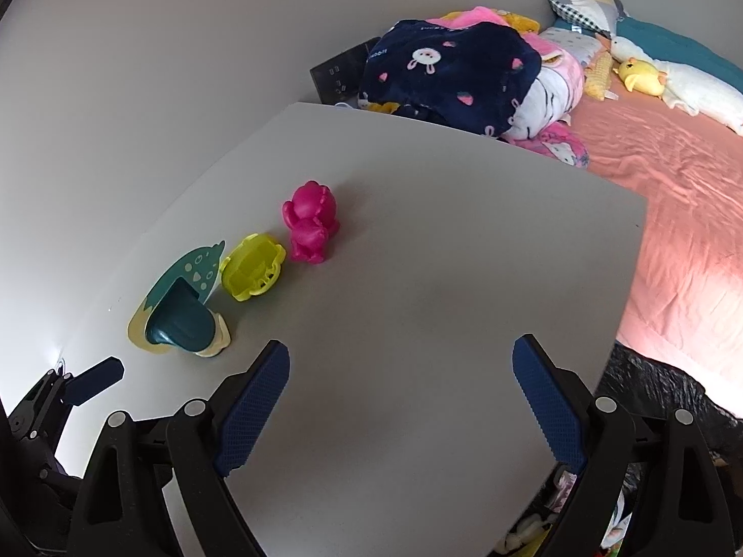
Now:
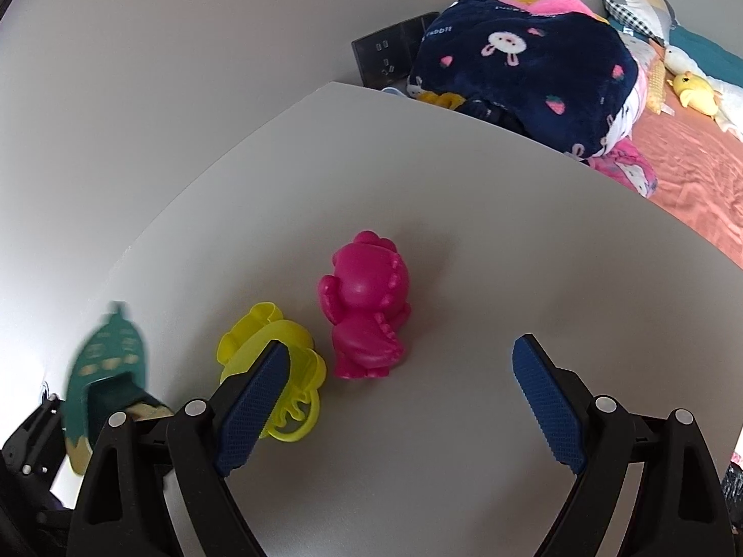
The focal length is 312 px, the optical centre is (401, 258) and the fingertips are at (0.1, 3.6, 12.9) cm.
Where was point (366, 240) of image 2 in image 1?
[311, 186]
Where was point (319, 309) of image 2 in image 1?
[283, 223]
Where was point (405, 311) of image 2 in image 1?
[336, 225]
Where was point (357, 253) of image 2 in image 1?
[305, 190]
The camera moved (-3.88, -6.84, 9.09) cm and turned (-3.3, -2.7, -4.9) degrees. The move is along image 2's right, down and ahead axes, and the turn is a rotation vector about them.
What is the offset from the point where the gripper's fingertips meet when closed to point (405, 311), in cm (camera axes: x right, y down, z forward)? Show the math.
In image 1: (336, 225)
Lens distortion: small
Without the rotation = (336, 225) rotated by (3.3, 2.7, 4.9) degrees = (355, 202)
Disparity in y = 202 - 311 = -109 px
Pixels from centre = 202 - 258 = -56 px
Depth = (focal length * move down - pixels from centre * move ahead) / disparity = (312 * (-6.84) - (-56) * 9.09) / (-109) = (-2134.08 - (-509.04)) / (-109) = -1625.04 / (-109) = 14.9 cm
Right of the camera = (x - centre x) * depth / focal length = (405 - 401) * 14.9 / 312 = 0.2 cm
Down from the camera = (y - centre y) * depth / focal length = (311 - 258) * 14.9 / 312 = 2.5 cm
Offset = (right, down, depth) - fingertips = (0.2, 2.5, 14.9) - (0.1, 3.6, 12.9) = (0.1, -1.1, 2.0) cm
Between the fingers? no
